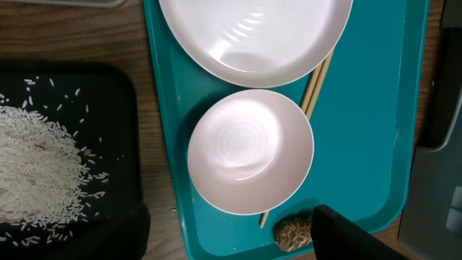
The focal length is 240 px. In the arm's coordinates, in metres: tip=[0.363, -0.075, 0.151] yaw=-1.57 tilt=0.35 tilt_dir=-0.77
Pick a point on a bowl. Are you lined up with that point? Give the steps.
Bowl: pixel (250, 149)
Spot straight below the gripper: (197, 138)
Error right in the image: about 0.059 m
Error up in the image: about -0.020 m
Image right, in the arm's axes = (cos(yaw), sin(yaw)) = (cos(-1.57), sin(-1.57)) = (0.001, -1.000)
Image up, in the arm's axes = (-sin(yaw), cos(yaw)) = (1.000, 0.001)
Move = error right * image right + error up * image up = 0.059 * (0.001, -1.000) + (-0.020) * (1.000, 0.001) = (-0.020, -0.059) m
Goal = tip + move = (0.363, -0.075) + (-0.020, -0.059) = (0.343, -0.134) m
Length of the move = sqrt((-0.020)^2 + (-0.059)^2) = 0.062 m
Lined up (within 0.02 m)? 0.062 >= 0.02, so no
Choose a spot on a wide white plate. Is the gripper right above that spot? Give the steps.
Wide white plate: pixel (258, 42)
Spot straight below the gripper: (197, 138)
Error right in the image: about 0.065 m
Error up in the image: about 0.090 m
Image right, in the arm's axes = (cos(yaw), sin(yaw)) = (cos(-1.57), sin(-1.57)) = (0.001, -1.000)
Image up, in the arm's axes = (-sin(yaw), cos(yaw)) = (1.000, 0.001)
Move = error right * image right + error up * image up = 0.065 * (0.001, -1.000) + 0.090 * (1.000, 0.001) = (0.090, -0.065) m
Goal = tip + move = (0.363, -0.075) + (0.090, -0.065) = (0.453, -0.140) m
Length of the move = sqrt(0.090^2 + (-0.065)^2) = 0.111 m
Lined up (within 0.02 m)? 0.111 >= 0.02, so no
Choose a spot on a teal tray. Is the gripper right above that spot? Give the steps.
Teal tray: pixel (363, 118)
Spot straight below the gripper: (197, 138)
Error right in the image: about 0.207 m
Error up in the image: about 0.007 m
Image right, in the arm's axes = (cos(yaw), sin(yaw)) = (cos(-1.57), sin(-1.57)) = (0.001, -1.000)
Image up, in the arm's axes = (-sin(yaw), cos(yaw)) = (1.000, 0.001)
Move = error right * image right + error up * image up = 0.207 * (0.001, -1.000) + 0.007 * (1.000, 0.001) = (0.007, -0.207) m
Goal = tip + move = (0.363, -0.075) + (0.007, -0.207) = (0.370, -0.282) m
Length of the move = sqrt(0.007^2 + (-0.207)^2) = 0.207 m
Lined up (within 0.02 m)? 0.207 >= 0.02, so no
